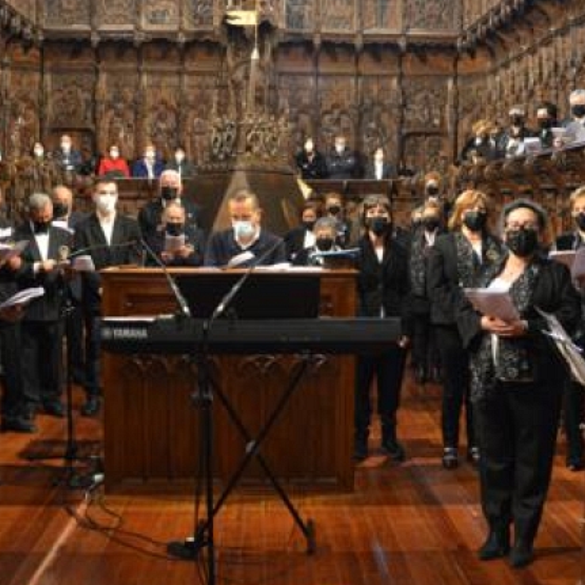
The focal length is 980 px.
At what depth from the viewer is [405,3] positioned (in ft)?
60.7

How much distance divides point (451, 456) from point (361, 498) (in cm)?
84

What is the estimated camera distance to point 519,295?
165 inches

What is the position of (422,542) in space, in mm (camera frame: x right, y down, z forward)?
(598, 1144, 4548)

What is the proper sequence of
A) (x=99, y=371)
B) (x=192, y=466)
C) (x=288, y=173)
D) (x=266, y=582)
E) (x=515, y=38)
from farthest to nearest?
(x=515, y=38) > (x=288, y=173) > (x=99, y=371) > (x=192, y=466) > (x=266, y=582)

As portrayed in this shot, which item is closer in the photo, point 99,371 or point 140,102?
point 99,371

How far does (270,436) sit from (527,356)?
166 cm

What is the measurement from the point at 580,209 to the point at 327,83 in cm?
1390

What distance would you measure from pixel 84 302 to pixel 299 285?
387cm

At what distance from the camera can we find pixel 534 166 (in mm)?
9391

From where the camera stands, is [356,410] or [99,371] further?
[99,371]

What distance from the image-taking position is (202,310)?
3996mm

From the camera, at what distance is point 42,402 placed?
747 cm

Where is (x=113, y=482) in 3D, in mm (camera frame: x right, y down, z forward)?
(-949, 1005, 5288)

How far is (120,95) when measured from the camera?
19004 mm

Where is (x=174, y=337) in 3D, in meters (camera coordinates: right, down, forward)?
(-0.45, 0.17, 3.74)

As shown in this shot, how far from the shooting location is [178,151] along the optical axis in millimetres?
16958

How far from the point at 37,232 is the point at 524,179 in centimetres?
525

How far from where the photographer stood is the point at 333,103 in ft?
62.5

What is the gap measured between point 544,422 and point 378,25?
1543 cm

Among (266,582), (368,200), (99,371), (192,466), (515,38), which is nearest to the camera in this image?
(266,582)

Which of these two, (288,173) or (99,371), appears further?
(288,173)

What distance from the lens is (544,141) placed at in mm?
10367
